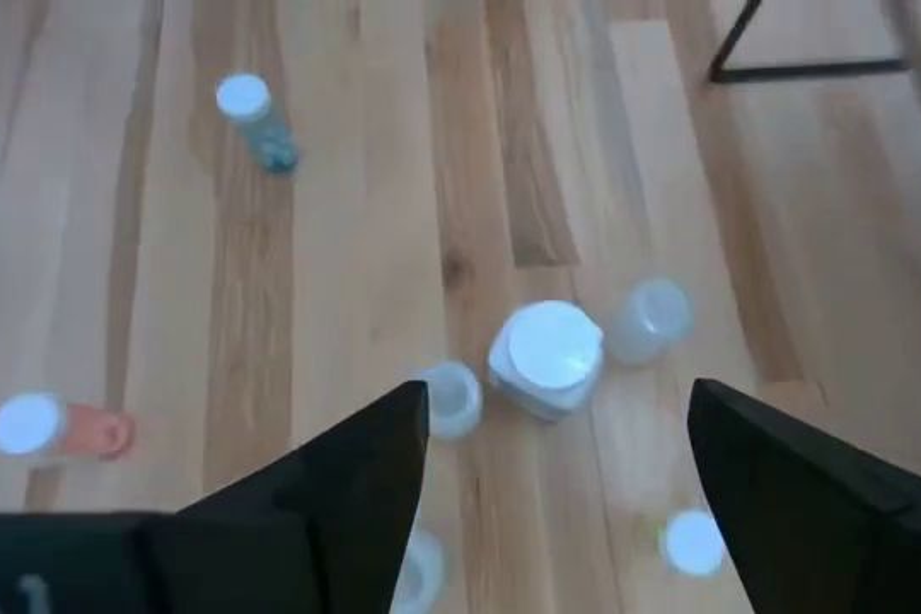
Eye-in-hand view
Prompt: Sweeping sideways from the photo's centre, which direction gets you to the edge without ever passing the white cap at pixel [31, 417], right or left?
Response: right

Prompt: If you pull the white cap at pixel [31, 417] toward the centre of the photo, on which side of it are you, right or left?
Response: right

